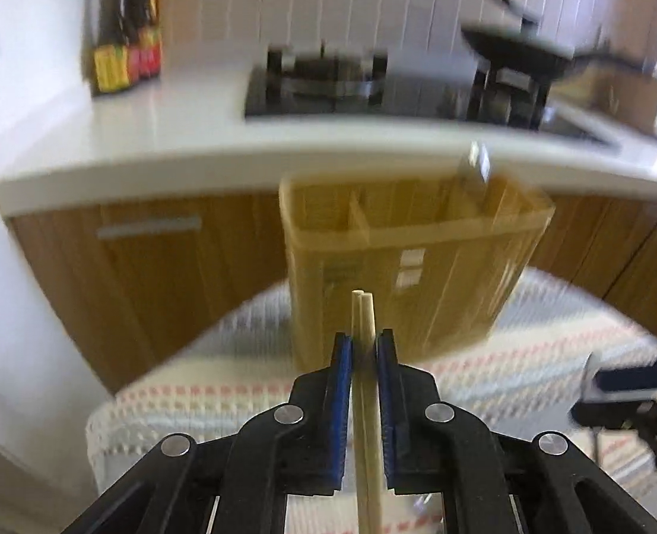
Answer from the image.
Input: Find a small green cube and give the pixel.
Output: Can't see any small green cube.
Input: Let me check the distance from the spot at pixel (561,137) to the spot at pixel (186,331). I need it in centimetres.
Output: 71.4 cm.
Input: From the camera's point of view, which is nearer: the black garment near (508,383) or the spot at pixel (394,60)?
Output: Not in view.
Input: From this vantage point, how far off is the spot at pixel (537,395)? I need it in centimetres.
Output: 27.2 cm.
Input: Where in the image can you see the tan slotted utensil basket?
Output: (414,270)
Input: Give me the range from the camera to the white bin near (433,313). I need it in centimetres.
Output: White bin not visible.
